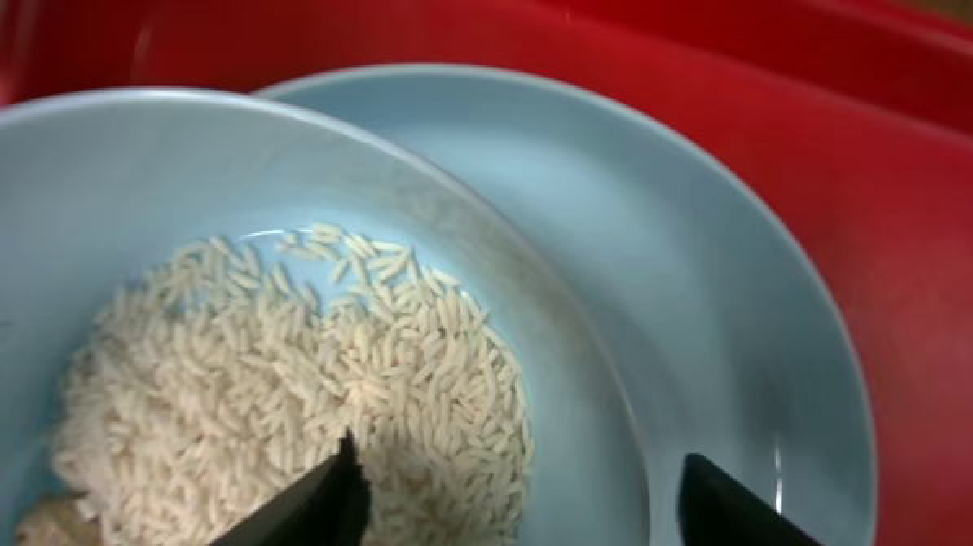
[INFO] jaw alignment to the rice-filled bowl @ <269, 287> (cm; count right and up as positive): -5, 3
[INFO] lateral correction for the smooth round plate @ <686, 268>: right
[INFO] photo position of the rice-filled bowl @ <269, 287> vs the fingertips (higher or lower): higher
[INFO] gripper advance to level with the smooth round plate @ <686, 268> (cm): 4
